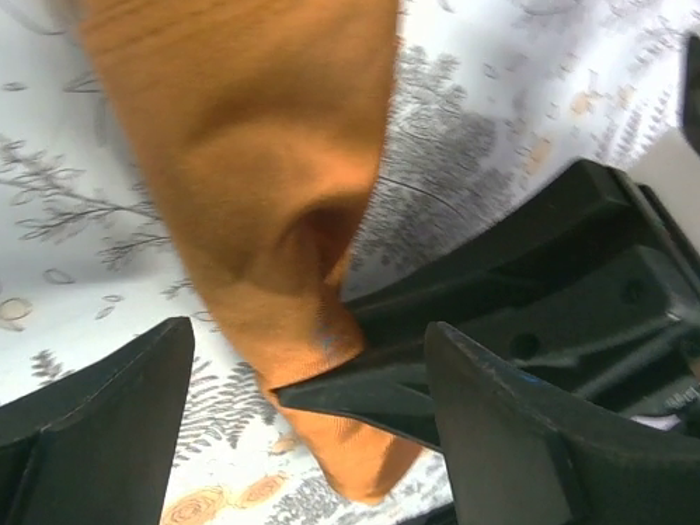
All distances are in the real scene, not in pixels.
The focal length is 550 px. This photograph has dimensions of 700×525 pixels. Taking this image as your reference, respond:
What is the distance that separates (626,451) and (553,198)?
0.13m

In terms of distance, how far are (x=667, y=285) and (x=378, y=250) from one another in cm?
9.8

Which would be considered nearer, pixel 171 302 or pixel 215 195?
pixel 215 195

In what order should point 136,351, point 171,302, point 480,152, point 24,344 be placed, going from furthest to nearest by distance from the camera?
point 480,152, point 171,302, point 24,344, point 136,351

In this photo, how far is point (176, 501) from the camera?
242mm

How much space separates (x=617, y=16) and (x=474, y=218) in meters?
0.09

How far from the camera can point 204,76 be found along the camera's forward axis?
10.0cm

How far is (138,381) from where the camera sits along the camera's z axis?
103 millimetres

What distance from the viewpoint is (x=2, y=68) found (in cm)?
10.5

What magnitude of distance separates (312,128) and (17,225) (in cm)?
7.4

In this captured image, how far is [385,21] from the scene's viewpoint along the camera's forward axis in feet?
0.35

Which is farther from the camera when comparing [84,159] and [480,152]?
[480,152]

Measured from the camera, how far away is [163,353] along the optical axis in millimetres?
121

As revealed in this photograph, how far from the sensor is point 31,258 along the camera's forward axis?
0.435ft

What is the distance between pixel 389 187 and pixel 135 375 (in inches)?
4.64

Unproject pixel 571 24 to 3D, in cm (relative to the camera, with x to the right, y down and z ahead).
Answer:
(7.8, -8.4, 19.8)

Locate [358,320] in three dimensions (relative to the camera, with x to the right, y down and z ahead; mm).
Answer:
(3, 20, 189)

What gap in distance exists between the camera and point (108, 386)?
93mm

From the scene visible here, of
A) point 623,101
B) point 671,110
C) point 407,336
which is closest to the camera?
point 407,336

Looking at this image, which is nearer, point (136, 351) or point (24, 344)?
point (136, 351)

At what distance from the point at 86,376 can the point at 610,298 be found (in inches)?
5.26

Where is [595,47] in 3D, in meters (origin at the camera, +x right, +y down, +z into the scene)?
(0.093, -0.082, 0.214)

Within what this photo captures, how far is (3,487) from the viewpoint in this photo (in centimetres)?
5.8
